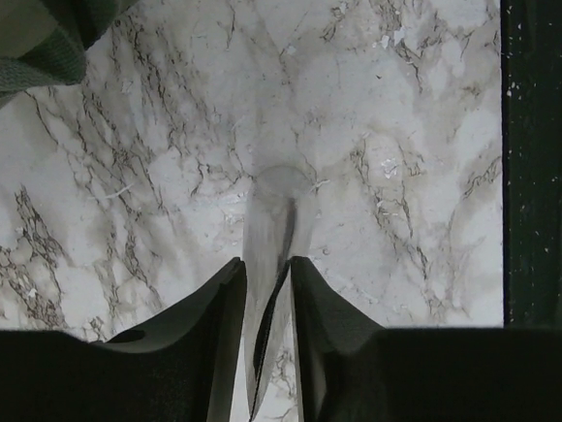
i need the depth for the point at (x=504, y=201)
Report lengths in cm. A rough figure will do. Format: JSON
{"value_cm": 30}
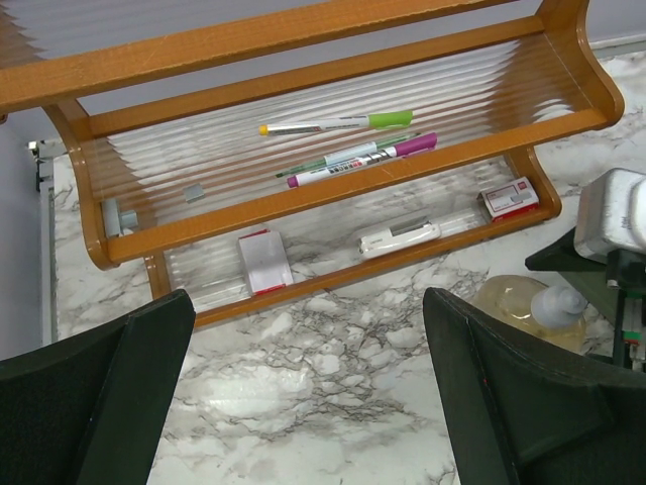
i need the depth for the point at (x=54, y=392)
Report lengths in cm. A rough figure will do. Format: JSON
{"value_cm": 7}
